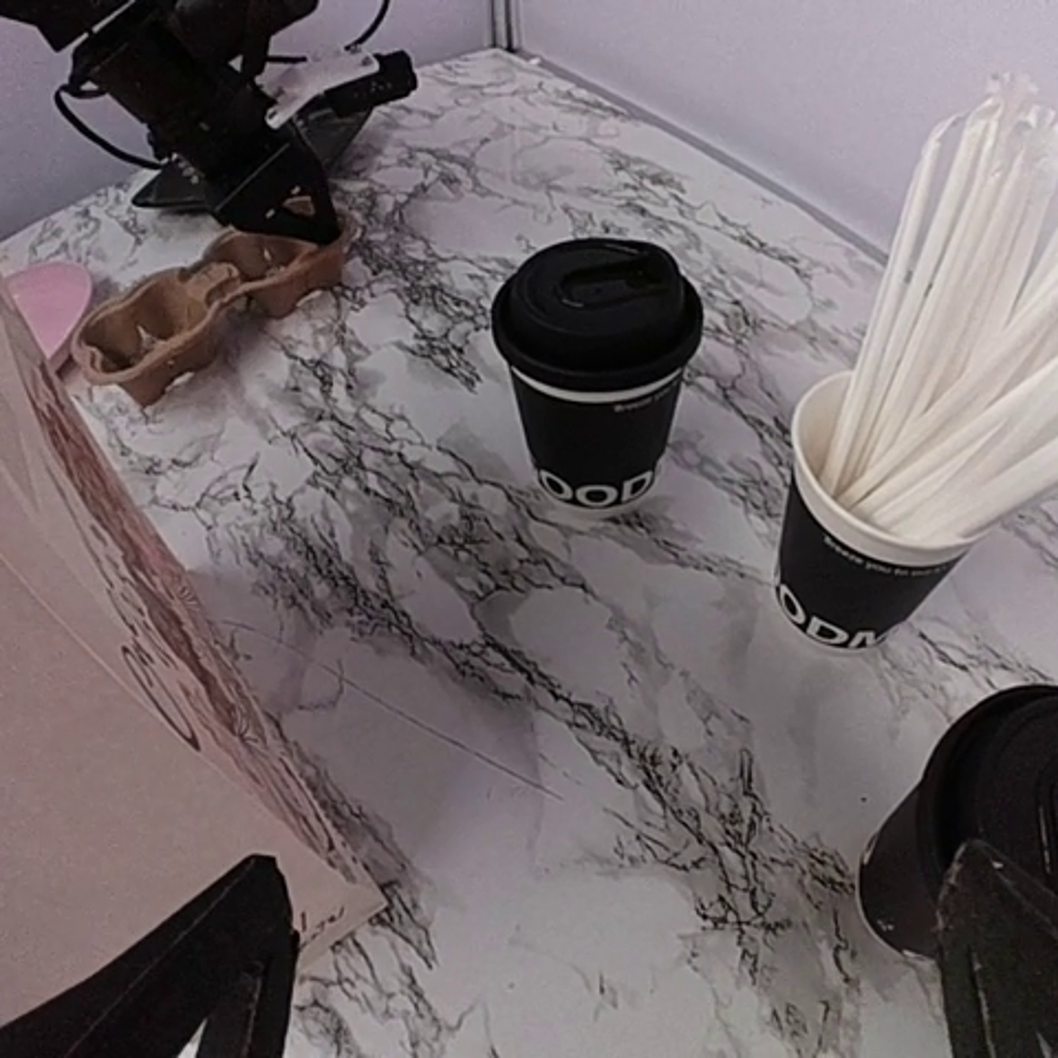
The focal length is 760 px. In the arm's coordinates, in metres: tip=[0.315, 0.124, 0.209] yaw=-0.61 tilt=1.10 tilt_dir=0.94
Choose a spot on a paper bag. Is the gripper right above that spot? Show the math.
Paper bag: pixel (106, 765)
Going straight down, the gripper lands at: (596, 979)
Error right in the picture ≈ -0.094 m
Error up in the picture ≈ 0.019 m
Picture right, in the arm's axes = (cos(yaw), sin(yaw)) = (cos(-0.61), sin(-0.61)) = (0.820, -0.573)
Picture up, in the arm's axes = (-sin(yaw), cos(yaw)) = (0.573, 0.820)
Move = error right × picture right + error up × picture up = -0.094 × (0.820, -0.573) + 0.019 × (0.573, 0.820) = (-0.066, 0.069) m
Target = tip + move = (0.315, 0.124) + (-0.066, 0.069) = (0.249, 0.193) m
Length of the move = √((-0.066)² + 0.069²) = 0.095 m
Lined up (within 0.02 m)? 0.095 ≥ 0.02, so no
